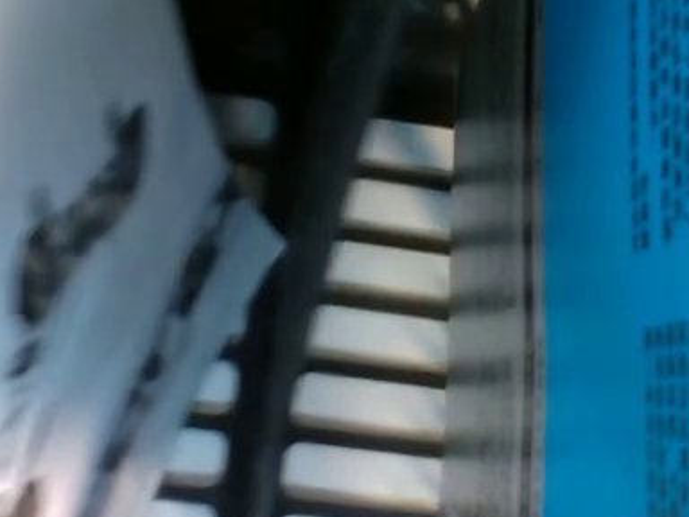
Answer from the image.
[request] Tell me which of pixel (x=440, y=268) and pixel (x=40, y=341) is more distant from the lens.
[reply] I think pixel (x=440, y=268).
[request] Tell me which of pixel (x=104, y=221) and pixel (x=207, y=367) is more distant from the lens.
[reply] I think pixel (x=207, y=367).
[request] Tell me which of pixel (x=322, y=474) and pixel (x=110, y=293) is more distant from the lens.
[reply] I think pixel (x=322, y=474).
